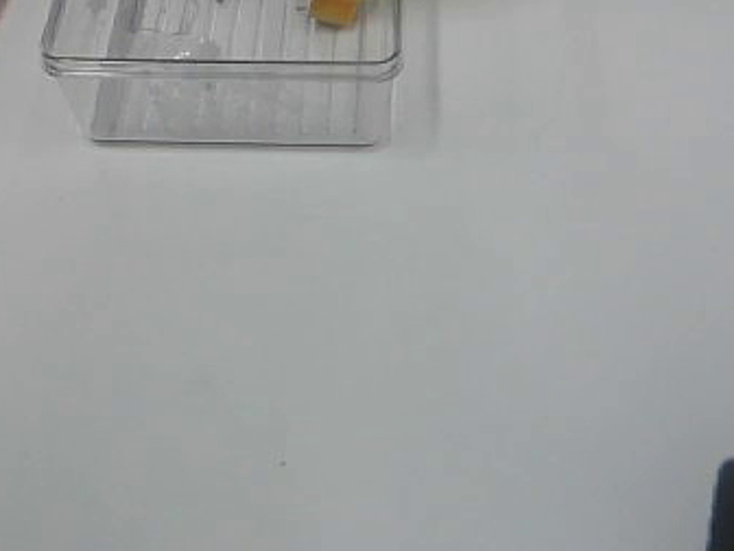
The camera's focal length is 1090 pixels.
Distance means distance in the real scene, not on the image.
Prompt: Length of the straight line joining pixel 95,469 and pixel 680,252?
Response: 211 millimeters

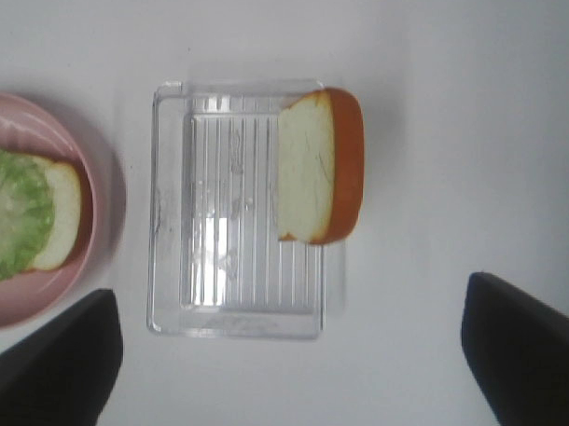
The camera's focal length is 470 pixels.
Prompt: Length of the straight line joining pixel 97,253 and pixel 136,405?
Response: 135 millimeters

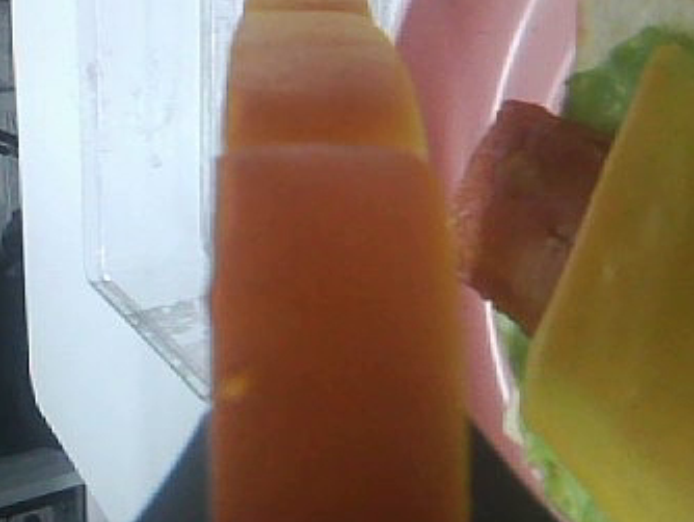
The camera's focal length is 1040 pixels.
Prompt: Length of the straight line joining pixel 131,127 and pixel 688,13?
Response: 278 millimeters

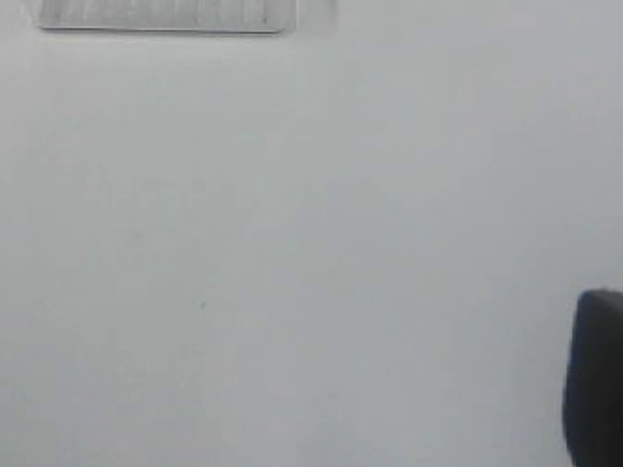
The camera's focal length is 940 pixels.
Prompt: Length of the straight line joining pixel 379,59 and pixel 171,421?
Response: 178 millimeters

